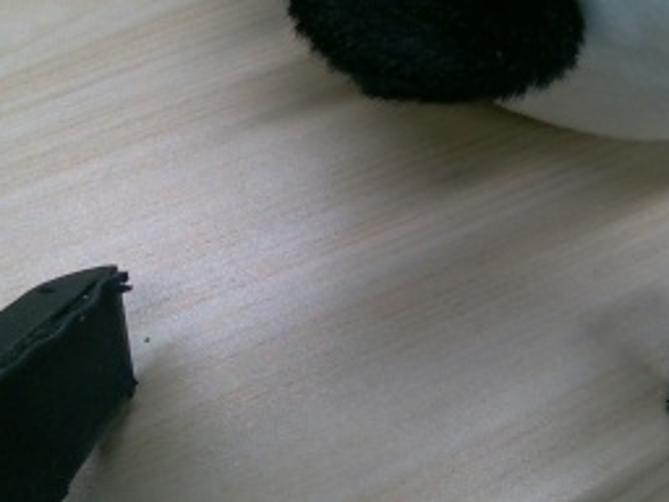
Tell me the distance from the camera to the spot at 662,385.

It's roughly 0.097 meters from the lens.

Tell me the distance from the camera to the spot at 547,464.

It's roughly 0.092 meters from the lens.

Tell me the distance from the camera to the spot at 667,474.

It's roughly 0.091 meters from the lens.

Tell me the distance from the camera to the spot at 348,252.

It's roughly 0.110 meters from the lens.

Tell me the distance from the camera to the spot at 377,461.

It's roughly 0.093 meters from the lens.

Tell me the distance from the camera to the spot at 343,207.

It's roughly 0.115 meters from the lens.

Using depth, how far is the spot at 377,461 from the spot at 547,464?

0.028 meters

From the camera, how far is the spot at 638,283?

Somewhere near 0.106 meters.

